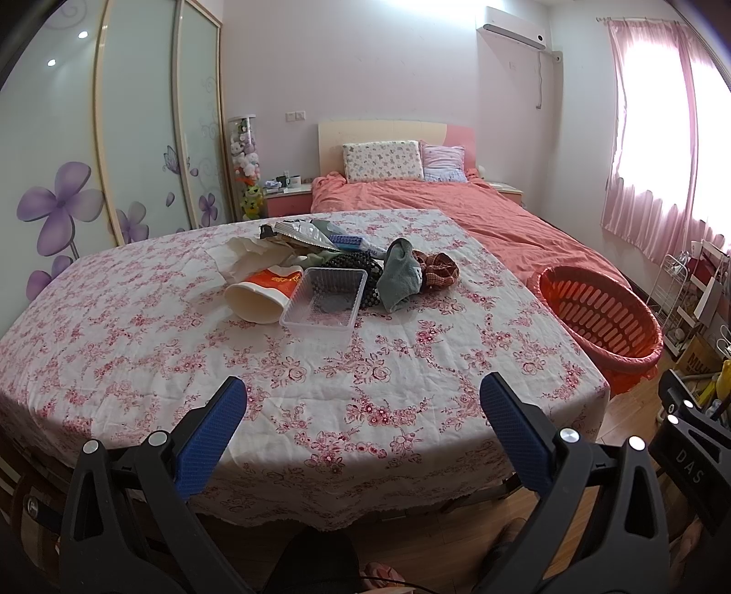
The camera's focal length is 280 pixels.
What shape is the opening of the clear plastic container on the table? The opening is rectangular with rounded corners.
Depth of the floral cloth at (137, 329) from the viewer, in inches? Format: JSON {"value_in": 11}
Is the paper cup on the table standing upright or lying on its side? The paper cup is lying on its side.
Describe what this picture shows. A robot gripper faces a table with a floral cloth, where a paper cup, a clear plastic container and crumpled cloths and wrappers are piled, in a bedroom with a bed and a red basket behind.
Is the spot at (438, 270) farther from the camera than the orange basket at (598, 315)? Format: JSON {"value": false}
